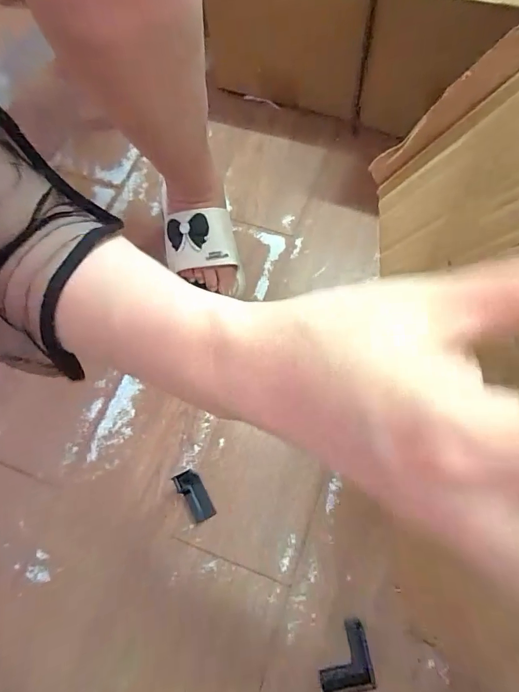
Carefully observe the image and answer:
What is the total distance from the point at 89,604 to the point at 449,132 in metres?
0.572

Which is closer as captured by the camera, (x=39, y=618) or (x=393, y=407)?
(x=393, y=407)

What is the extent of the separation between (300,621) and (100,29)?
55.9cm

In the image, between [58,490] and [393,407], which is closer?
[393,407]

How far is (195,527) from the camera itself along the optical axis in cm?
48.1

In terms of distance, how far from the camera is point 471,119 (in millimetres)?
241

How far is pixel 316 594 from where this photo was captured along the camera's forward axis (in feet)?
1.467

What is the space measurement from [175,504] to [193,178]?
16.02 inches

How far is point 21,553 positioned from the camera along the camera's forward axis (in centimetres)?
48.1

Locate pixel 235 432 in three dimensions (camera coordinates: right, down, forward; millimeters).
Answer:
(-31, 114, 527)

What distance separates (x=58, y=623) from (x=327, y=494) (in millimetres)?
338

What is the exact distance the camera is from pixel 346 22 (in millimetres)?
573

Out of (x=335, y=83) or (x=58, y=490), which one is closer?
(x=58, y=490)

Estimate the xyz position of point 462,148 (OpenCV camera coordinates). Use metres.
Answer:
(0.123, -0.119, 0.244)

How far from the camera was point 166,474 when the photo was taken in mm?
508

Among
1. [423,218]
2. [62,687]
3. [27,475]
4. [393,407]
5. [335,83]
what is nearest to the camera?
[393,407]

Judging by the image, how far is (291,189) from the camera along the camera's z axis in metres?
0.672

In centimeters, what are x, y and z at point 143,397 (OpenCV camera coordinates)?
(-15.8, 7.1, 54.9)

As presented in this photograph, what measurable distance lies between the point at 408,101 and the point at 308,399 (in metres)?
0.679

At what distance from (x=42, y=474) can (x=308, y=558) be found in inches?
13.76

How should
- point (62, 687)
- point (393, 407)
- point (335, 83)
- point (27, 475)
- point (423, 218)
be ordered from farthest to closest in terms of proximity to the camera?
point (335, 83) → point (27, 475) → point (62, 687) → point (423, 218) → point (393, 407)

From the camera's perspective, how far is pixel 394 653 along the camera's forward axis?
0.418 m

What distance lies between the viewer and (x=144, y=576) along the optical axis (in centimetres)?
46.9
